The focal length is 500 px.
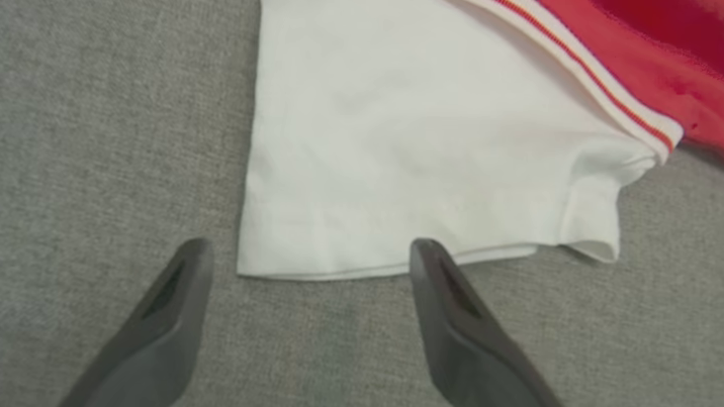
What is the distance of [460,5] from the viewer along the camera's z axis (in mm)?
170

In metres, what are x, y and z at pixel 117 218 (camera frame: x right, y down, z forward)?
(-0.056, 0.003, 0.108)

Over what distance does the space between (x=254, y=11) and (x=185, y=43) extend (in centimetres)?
2.4

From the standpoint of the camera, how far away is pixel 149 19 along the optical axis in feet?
0.406

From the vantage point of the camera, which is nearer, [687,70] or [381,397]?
[381,397]

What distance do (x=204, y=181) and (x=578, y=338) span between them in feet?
0.394

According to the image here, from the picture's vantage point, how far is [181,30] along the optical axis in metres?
0.127

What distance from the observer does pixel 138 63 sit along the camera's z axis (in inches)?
4.69

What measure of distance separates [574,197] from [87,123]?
0.462 ft

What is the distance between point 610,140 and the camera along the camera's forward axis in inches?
6.52

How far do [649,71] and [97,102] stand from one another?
0.615ft

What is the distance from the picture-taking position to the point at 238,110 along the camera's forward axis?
12.8cm

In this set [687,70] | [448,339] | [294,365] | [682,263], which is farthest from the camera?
[687,70]

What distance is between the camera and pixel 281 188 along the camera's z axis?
4.85 inches

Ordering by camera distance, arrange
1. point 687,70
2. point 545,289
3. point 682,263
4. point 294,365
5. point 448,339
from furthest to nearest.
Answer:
point 687,70 > point 682,263 > point 545,289 > point 294,365 > point 448,339

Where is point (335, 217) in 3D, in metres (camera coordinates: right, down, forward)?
(-0.007, 0.004, 0.128)

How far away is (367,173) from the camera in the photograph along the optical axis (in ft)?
0.444

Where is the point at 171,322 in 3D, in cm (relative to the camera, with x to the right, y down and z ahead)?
(-3.1, 1.9, 7.6)

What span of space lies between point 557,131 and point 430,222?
0.056m

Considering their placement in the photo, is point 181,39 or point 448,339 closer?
point 448,339

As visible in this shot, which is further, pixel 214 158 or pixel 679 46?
pixel 679 46

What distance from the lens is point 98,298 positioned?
10.2cm

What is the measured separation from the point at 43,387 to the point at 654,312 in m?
0.180
